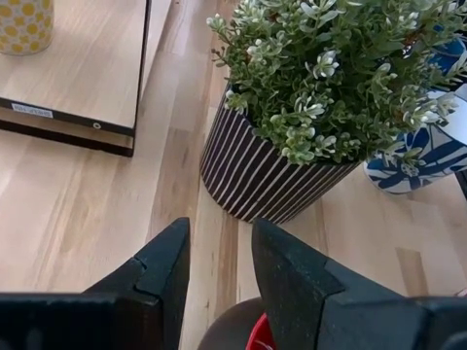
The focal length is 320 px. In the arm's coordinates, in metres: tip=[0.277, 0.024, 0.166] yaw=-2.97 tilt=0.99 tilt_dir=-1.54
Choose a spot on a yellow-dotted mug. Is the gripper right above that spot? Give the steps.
Yellow-dotted mug: pixel (14, 22)
Going straight down, the gripper lands at: (166, 329)
Offset right in the image ≈ -0.165 m
Offset up in the image ≈ 0.237 m
Image right, in the arm's axes = (cos(yaw), sin(yaw)) = (cos(-2.97), sin(-2.97)) = (-0.985, -0.171)
Image up, in the arm's axes = (-sin(yaw), cos(yaw)) = (0.171, -0.985)
Move = offset right × image right + offset up × image up = -0.165 × (-0.985, -0.171) + 0.237 × (0.171, -0.985) = (0.203, -0.205) m
New position = tip + move = (0.277, 0.024) + (0.203, -0.205) = (0.480, -0.181) m
Length of the move = √(0.203² + (-0.205)²) = 0.289 m
Lined up (within 0.02 m)? 0.289 ≥ 0.02, so no
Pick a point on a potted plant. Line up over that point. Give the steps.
Potted plant: pixel (336, 73)
Going straight down, the gripper lands at: (166, 329)
Offset right in the image ≈ 0.075 m
Offset up in the image ≈ 0.112 m
Image right, in the arm's axes = (cos(yaw), sin(yaw)) = (cos(-2.97), sin(-2.97)) = (-0.985, -0.171)
Image up, in the arm's axes = (-sin(yaw), cos(yaw)) = (0.171, -0.985)
Move = offset right × image right + offset up × image up = 0.075 × (-0.985, -0.171) + 0.112 × (0.171, -0.985) = (-0.055, -0.123) m
New position = tip + move = (0.277, 0.024) + (-0.055, -0.123) = (0.222, -0.099) m
Length of the move = √((-0.055)² + (-0.123)²) = 0.135 m
Already lined up (within 0.02 m)? 0.135 ≥ 0.02, so no
